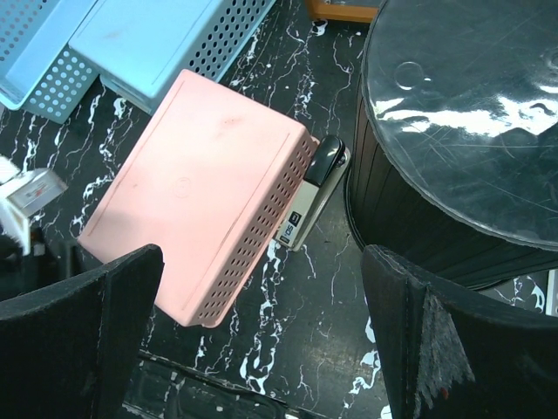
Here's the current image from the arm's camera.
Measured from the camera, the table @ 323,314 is 16.8 inches away.
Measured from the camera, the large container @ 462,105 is 6.5 inches away.
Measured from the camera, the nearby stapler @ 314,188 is 16.1 inches away.
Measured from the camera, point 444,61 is 6.8 inches away.
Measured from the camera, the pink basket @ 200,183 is 16.0 inches away.
